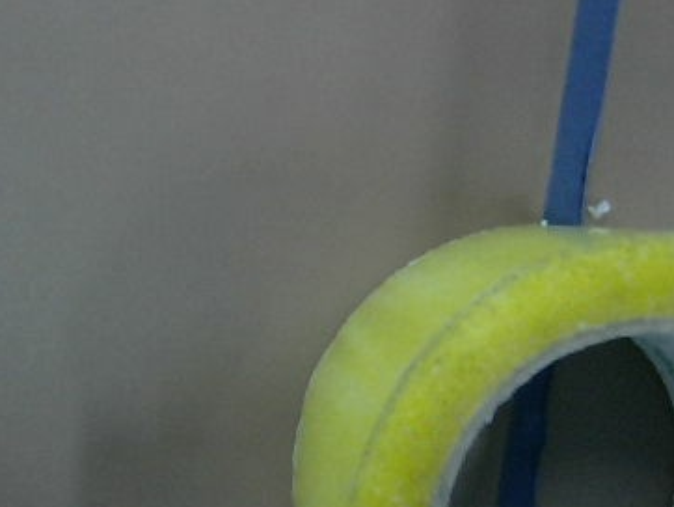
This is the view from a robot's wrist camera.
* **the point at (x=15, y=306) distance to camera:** 181 mm
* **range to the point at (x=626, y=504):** 213 mm
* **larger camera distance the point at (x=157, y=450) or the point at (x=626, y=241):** The point at (x=157, y=450)
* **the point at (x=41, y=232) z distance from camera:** 181 mm
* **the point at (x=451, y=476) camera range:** 153 mm
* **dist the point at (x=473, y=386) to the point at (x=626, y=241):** 38 mm
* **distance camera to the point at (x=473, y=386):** 152 mm
